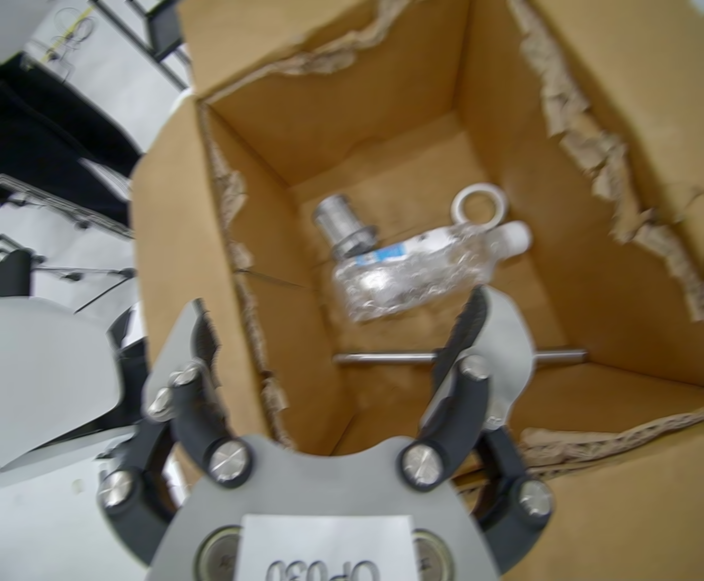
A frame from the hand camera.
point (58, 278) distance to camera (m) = 1.5
